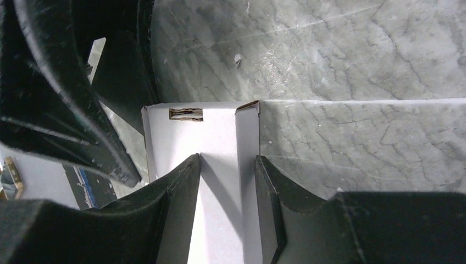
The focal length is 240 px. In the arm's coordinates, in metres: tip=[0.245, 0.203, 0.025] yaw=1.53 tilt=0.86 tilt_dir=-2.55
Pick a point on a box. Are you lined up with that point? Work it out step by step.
Box: at (211, 129)
Spot straight below the gripper: (228, 160)
Offset right in the image: about -0.004 m
Offset up in the image: about 0.021 m
Image right, in the arm's axes = (cos(yaw), sin(yaw)) = (cos(1.53), sin(1.53)) = (0.041, 0.999)
Image up, in the arm's axes = (-sin(yaw), cos(yaw)) = (-0.999, 0.041)
Move = offset right * image right + offset up * image up = -0.004 * (0.041, 0.999) + 0.021 * (-0.999, 0.041) = (-0.021, -0.003) m
New position = tip + move = (0.245, 0.203) + (-0.021, -0.003) = (0.224, 0.200) m
Distance to move = sqrt((-0.021)^2 + (-0.003)^2) = 0.021 m
Lined up (within 0.02 m)? 0.021 >= 0.02, so no
